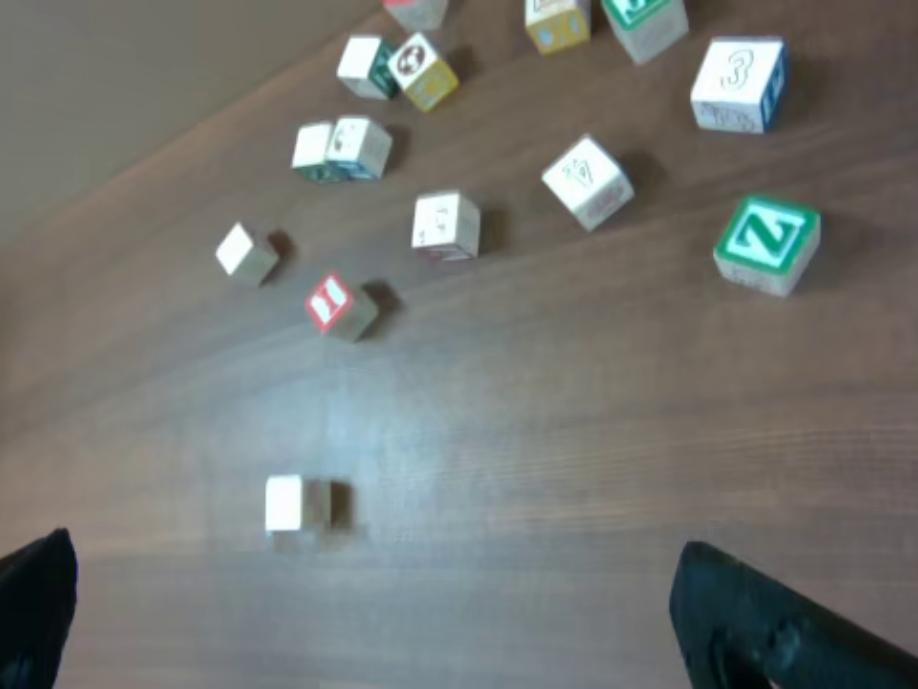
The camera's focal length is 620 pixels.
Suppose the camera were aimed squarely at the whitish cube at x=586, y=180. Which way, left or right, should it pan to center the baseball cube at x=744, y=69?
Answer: right
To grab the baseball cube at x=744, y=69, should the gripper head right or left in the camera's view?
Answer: right
